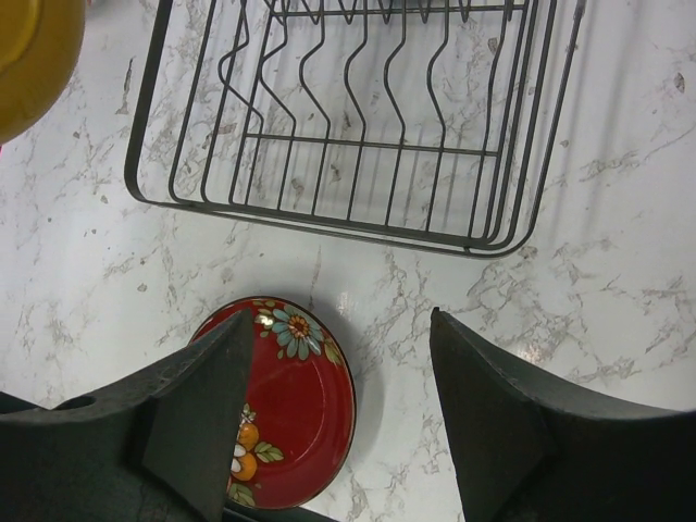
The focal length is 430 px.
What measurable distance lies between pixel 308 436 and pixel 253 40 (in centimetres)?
35.0

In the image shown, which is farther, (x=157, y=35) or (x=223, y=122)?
(x=223, y=122)

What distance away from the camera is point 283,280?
1.175 ft

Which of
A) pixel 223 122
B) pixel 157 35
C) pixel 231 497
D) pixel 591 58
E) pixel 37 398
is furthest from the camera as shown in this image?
pixel 37 398

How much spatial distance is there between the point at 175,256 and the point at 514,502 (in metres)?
0.372

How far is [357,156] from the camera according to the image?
1.146ft

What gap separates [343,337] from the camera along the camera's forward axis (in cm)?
33.8

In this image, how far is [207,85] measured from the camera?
402 mm

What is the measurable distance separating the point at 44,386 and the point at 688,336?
1.815 feet

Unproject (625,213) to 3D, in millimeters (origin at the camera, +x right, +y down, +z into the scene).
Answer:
(191, -33, 288)

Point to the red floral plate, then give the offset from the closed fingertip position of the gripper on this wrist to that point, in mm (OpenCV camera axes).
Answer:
[295, 402], offset (-37, 88, 179)

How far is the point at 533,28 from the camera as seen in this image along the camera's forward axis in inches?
12.52

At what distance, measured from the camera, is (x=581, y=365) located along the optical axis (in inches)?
11.29

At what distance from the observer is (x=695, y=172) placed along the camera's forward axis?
0.278 meters

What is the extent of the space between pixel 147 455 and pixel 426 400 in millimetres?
271

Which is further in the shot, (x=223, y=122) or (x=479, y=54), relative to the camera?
(x=223, y=122)

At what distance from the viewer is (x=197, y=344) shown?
0.361 ft

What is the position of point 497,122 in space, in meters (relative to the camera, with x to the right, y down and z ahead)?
(0.114, -0.105, 0.319)
